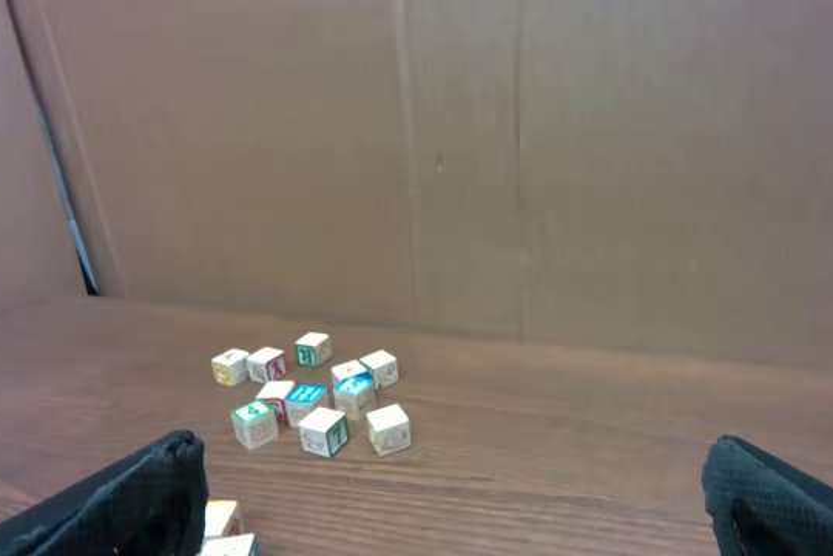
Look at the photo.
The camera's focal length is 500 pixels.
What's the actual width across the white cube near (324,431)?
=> 4.3cm
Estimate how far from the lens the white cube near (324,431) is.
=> 43.4cm
